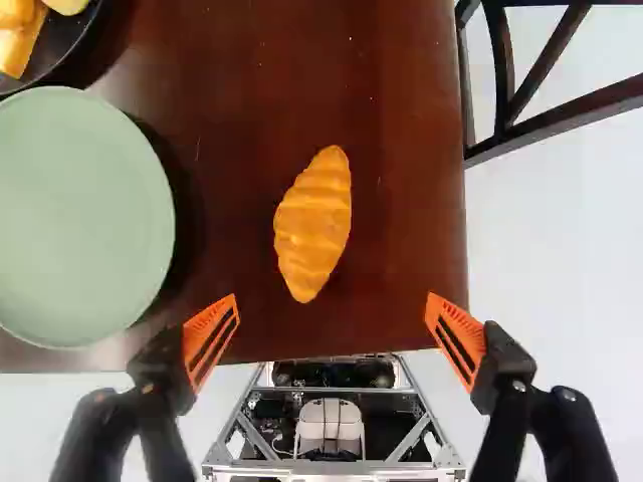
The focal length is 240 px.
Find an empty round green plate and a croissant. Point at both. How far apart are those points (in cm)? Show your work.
Empty round green plate: pixel (80, 215), depth ≈ 22.5 cm
Croissant: pixel (312, 224), depth ≈ 19.4 cm
Offset across the image ≈ 22.8 cm
Depth offset = 22.5 − 19.4 = 3.1 cm
Total distance = √(offset across the image² + depth offset²) = √(22.8² + 3.1²) = 23.0 cm
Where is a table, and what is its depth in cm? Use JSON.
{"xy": [401, 182], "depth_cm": 23.1}
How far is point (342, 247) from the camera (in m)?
0.209
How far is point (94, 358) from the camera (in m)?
0.254
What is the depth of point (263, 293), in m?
0.243
